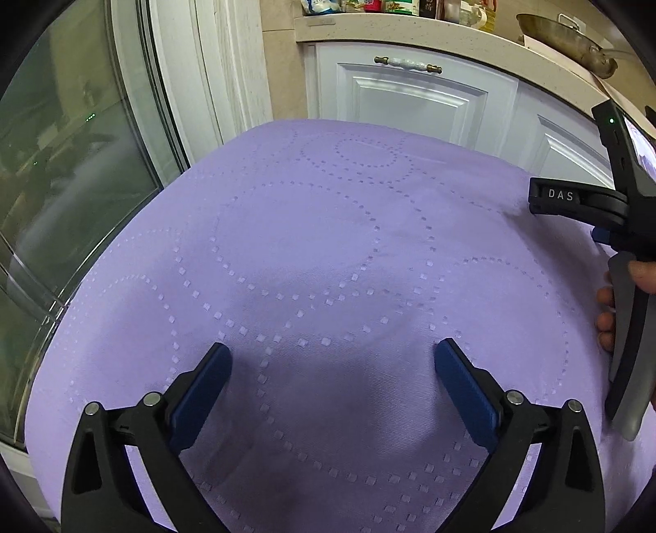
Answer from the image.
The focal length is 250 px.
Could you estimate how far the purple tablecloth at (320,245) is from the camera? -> roughly 14.4 centimetres
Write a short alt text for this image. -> Gripper jaws over a purple tablecloth in a kitchen with white cabinets.
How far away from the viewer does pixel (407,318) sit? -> roughly 11.8 centimetres
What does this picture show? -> A kitchen table with a purple cloth over it is seen between two black gripper jaws, with white cabinets behind and a hand holding another black and grey device on the right.
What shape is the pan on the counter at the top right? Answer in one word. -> Round
